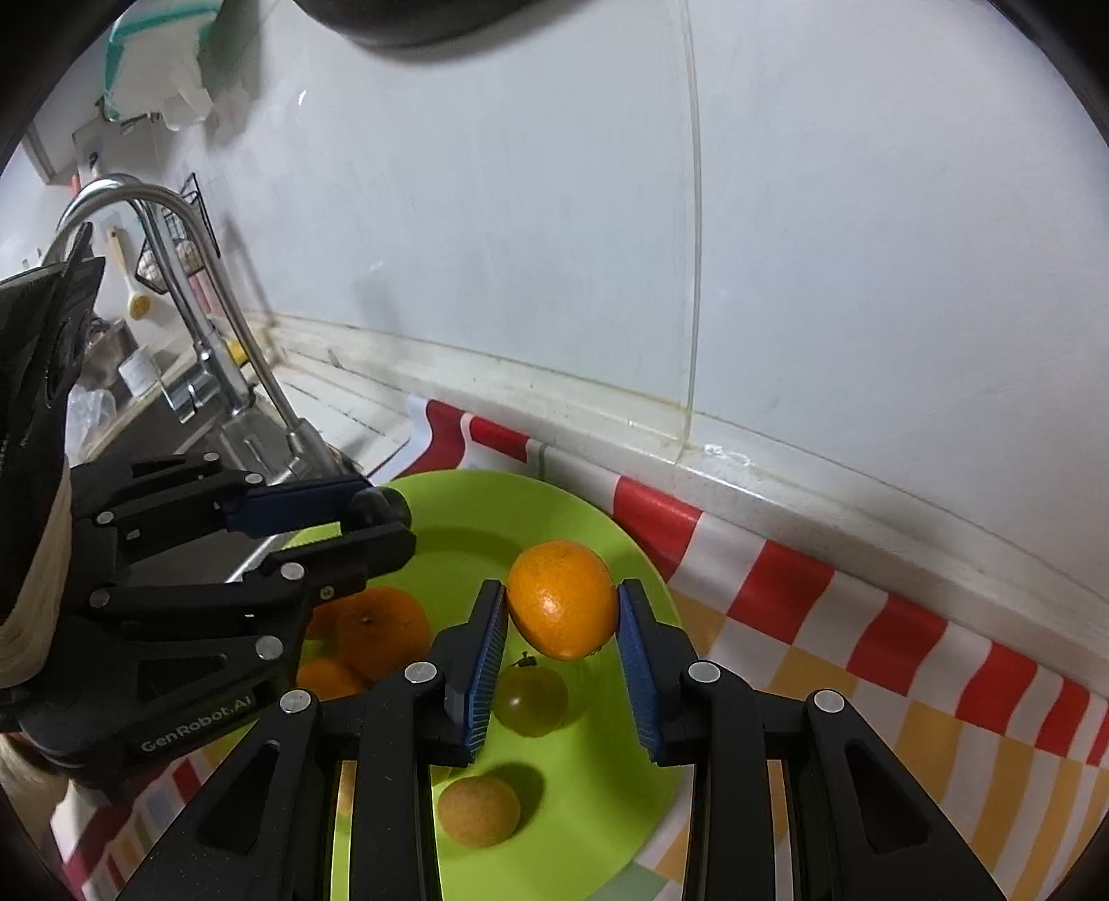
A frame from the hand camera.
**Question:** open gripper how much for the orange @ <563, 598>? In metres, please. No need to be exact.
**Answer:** 0.03 metres

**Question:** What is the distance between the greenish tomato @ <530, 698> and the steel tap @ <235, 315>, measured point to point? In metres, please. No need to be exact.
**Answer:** 0.24 metres

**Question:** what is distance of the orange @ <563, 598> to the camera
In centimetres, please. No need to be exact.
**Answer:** 11 centimetres

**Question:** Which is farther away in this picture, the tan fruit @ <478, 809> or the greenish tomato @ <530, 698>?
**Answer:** The greenish tomato

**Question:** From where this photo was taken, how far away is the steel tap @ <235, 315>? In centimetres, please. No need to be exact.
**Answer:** 18 centimetres

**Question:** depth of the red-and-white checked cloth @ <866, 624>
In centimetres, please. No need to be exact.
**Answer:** 14 centimetres

